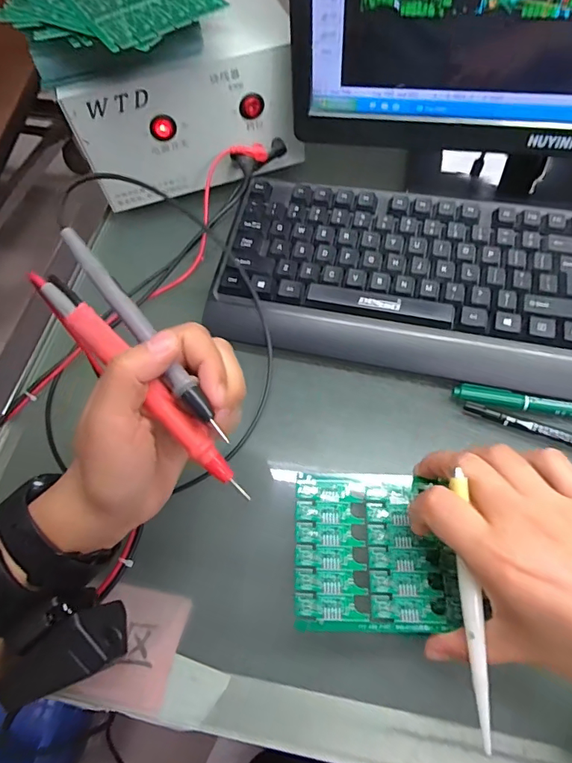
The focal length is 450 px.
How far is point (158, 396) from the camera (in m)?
0.213
